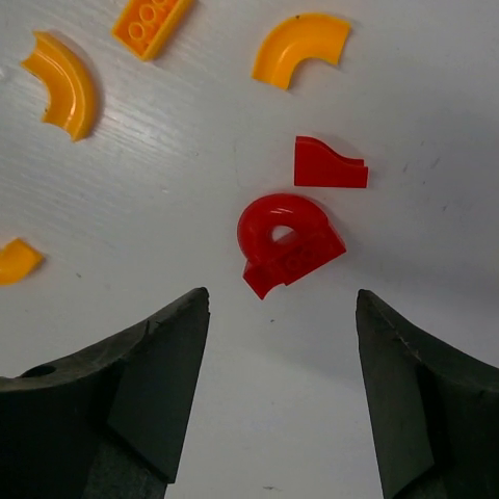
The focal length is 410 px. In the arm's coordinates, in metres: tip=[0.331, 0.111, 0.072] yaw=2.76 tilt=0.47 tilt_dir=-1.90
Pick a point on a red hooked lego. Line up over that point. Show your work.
Red hooked lego: at (277, 262)
Spot straight below the gripper: (287, 250)
Offset right in the image ~ -0.005 m
Offset up in the image ~ -0.006 m
Image right, in the arm's axes = (cos(yaw), sin(yaw)) = (cos(2.76), sin(2.76)) = (-0.928, 0.372)
Image up, in the arm's axes = (-sin(yaw), cos(yaw)) = (-0.372, -0.928)
Move = offset right * image right + offset up * image up = -0.005 * (-0.928, 0.372) + (-0.006) * (-0.372, -0.928) = (0.007, 0.004) m
Target = tip + move = (0.331, 0.111) + (0.007, 0.004) = (0.338, 0.115) m
Length of the move = sqrt(0.007**2 + 0.004**2) = 0.008 m
Lined up to begin with (within 0.02 m)? 0.008 < 0.02, so yes
